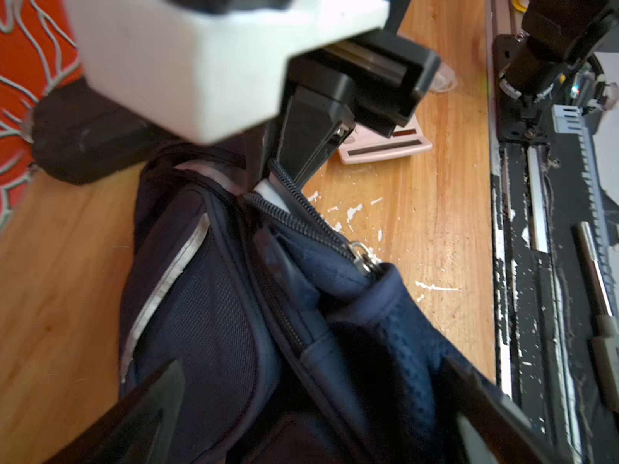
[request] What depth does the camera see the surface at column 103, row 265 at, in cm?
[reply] About 37.1 centimeters from the camera.
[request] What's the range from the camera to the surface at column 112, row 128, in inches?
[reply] The camera is 14.2 inches from the surface at column 112, row 128.
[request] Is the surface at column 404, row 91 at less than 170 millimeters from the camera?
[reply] Yes.
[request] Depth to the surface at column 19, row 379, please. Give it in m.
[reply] I'd estimate 0.333 meters.
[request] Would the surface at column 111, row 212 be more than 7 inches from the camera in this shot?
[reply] Yes.
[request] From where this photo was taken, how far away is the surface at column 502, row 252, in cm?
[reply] Maybe 33.1 centimeters.
